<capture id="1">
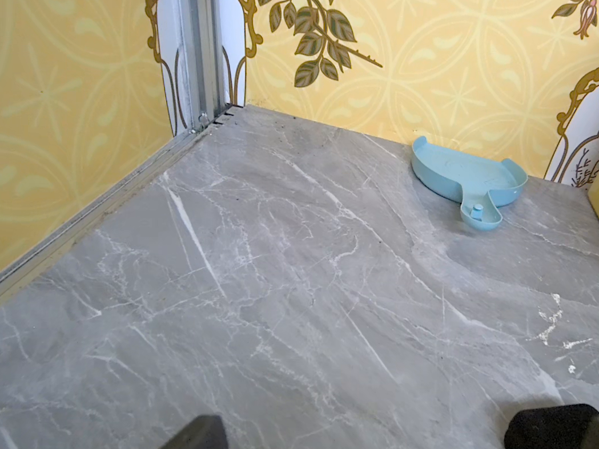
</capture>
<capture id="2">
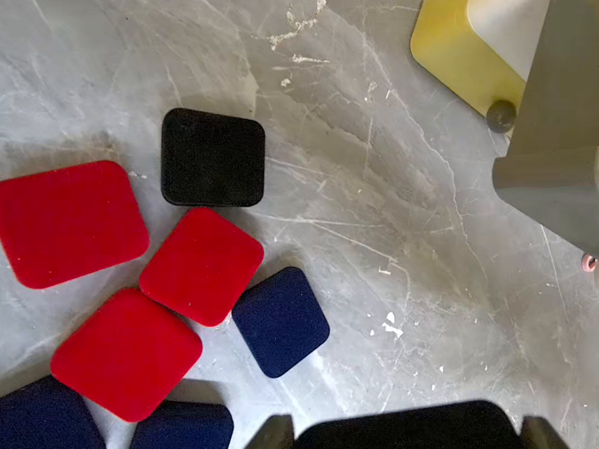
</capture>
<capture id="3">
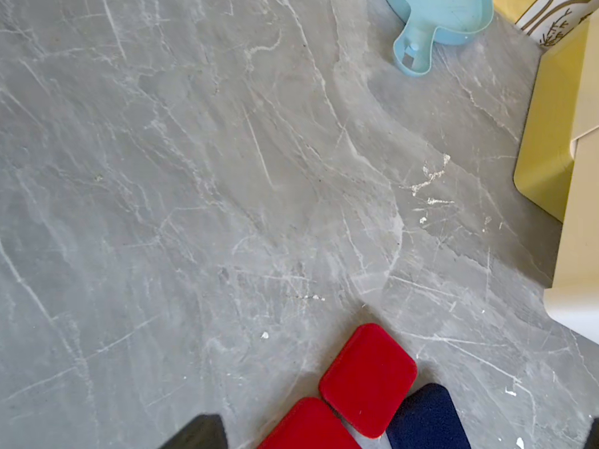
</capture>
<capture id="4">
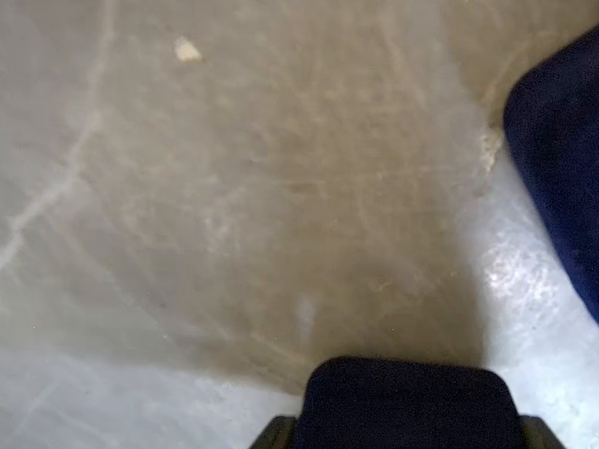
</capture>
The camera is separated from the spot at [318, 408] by 3.3in.
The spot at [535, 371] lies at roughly 3.8in from the camera.
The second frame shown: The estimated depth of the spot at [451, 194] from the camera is 14.0in.
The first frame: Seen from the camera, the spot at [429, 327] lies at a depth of 10.4in.
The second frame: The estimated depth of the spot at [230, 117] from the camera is 10.4in.
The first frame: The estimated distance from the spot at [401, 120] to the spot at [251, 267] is 11.9in.
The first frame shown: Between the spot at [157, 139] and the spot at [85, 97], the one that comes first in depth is the spot at [85, 97].
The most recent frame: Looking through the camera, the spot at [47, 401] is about 4.8in away.
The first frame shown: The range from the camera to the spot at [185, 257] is 12.4in.
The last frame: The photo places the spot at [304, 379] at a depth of 4.3in.
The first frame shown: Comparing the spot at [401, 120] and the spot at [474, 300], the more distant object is the spot at [401, 120].
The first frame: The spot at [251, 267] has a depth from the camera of 12.2in.
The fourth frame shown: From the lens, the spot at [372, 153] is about 3.1in away.
